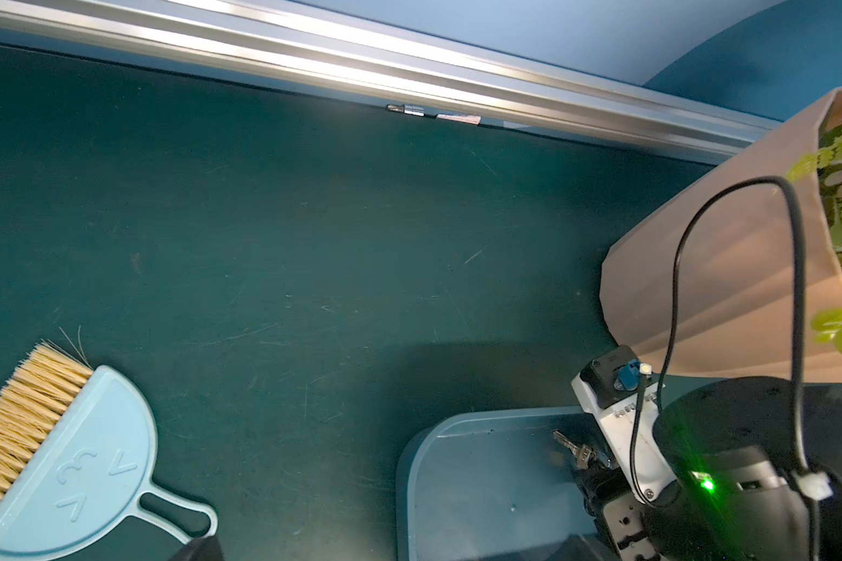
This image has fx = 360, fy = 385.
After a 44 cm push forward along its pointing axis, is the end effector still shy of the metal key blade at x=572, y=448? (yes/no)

no

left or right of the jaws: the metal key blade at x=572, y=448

right

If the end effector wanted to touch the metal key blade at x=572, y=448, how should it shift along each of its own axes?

right by 16.8 cm / down by 15.9 cm / forward by 19.5 cm

